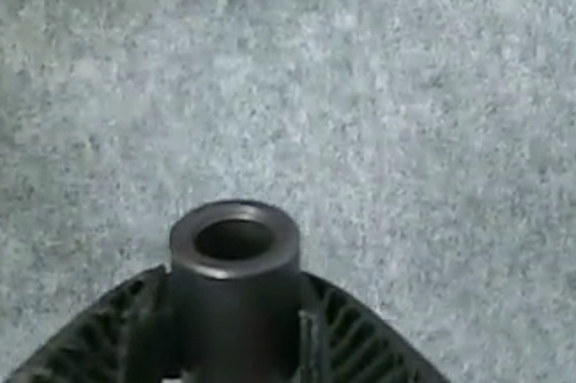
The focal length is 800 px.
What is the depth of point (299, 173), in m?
0.283
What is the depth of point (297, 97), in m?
0.288
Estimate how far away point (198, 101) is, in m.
0.283
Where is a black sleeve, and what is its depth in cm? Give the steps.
Position in the image: (235, 299)
Endpoints: (181, 325), (297, 325)
Apparent size = 297 − 181 = 116 px
Actual size ≈ 1.8 cm
Depth = focal length × actual size / apparent size = 800 × 1.8 / 116 = 12.4 cm
